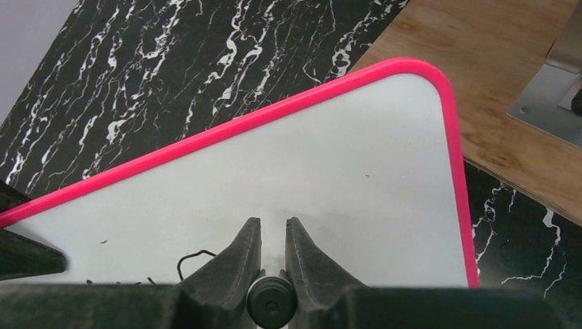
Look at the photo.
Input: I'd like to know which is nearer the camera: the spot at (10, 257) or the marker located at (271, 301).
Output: marker located at (271, 301)
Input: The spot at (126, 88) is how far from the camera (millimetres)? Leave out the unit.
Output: 550
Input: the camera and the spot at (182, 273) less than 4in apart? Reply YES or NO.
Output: NO
